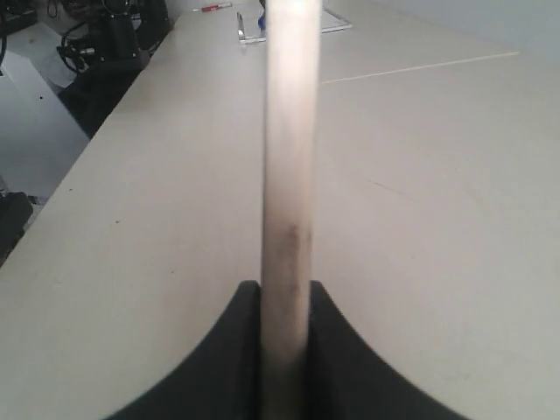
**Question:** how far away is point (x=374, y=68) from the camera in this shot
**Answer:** 77 centimetres.

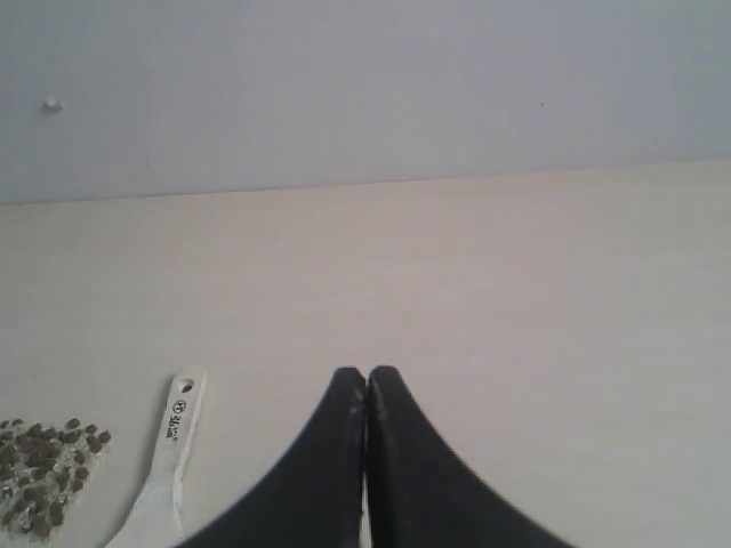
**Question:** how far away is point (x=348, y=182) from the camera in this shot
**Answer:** 67 centimetres.

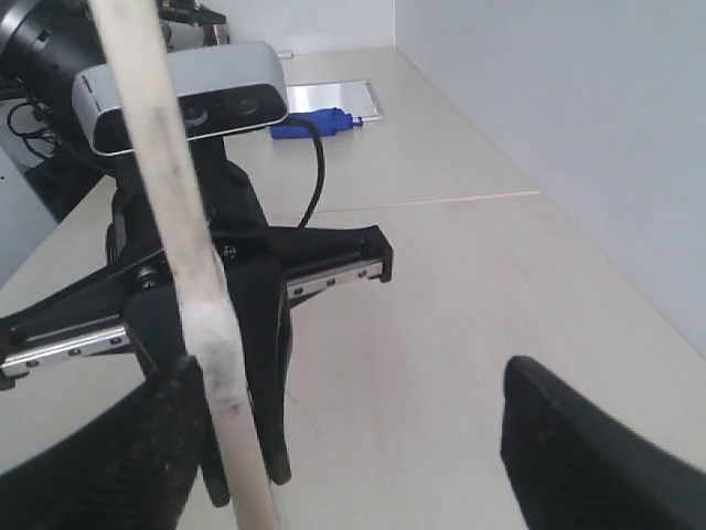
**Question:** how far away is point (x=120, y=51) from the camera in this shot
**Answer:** 10 centimetres.

